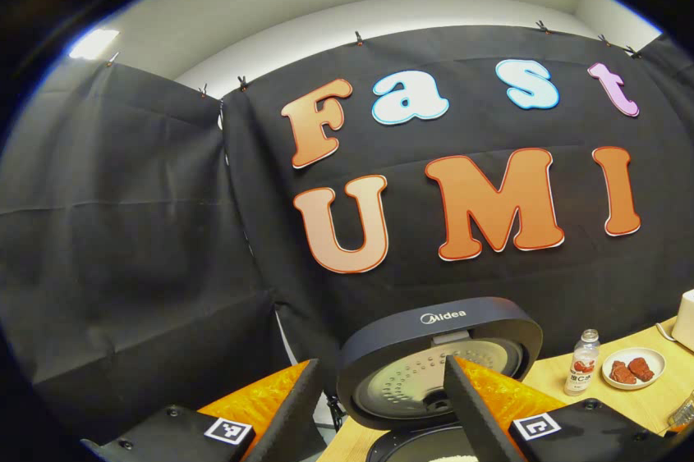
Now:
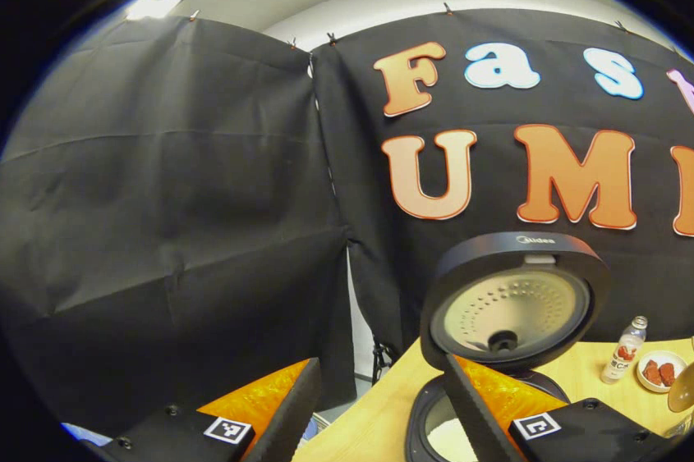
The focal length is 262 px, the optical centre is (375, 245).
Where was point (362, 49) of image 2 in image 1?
[271, 93]
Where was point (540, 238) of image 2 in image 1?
[448, 312]
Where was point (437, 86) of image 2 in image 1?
[344, 129]
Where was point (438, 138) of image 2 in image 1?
[348, 187]
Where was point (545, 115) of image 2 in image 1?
[456, 144]
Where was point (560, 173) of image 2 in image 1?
[477, 204]
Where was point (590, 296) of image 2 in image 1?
[520, 348]
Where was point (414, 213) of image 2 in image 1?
[334, 269]
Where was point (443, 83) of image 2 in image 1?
[349, 124]
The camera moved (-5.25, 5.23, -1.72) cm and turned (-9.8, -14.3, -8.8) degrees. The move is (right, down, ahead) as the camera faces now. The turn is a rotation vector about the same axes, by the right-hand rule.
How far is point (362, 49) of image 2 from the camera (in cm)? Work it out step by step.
Match in image 1: (271, 93)
Lens distortion: too large to triangulate
Estimated depth ≈ 82.9 cm
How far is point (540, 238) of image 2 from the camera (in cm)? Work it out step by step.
Match in image 1: (448, 312)
Lens distortion: too large to triangulate
Estimated depth ≈ 22.4 cm
